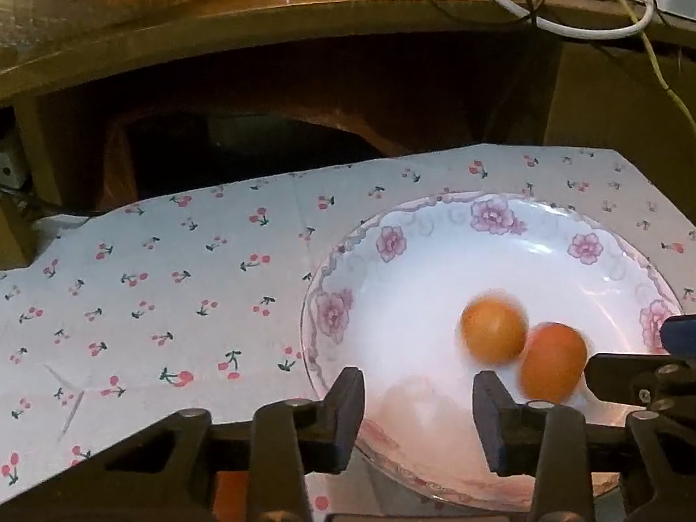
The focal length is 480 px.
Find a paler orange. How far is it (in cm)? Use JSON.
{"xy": [493, 333], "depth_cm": 20.6}
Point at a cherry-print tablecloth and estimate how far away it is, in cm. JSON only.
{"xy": [156, 310], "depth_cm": 23.6}
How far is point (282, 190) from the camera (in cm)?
31.7
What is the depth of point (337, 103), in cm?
35.2
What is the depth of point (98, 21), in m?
0.208
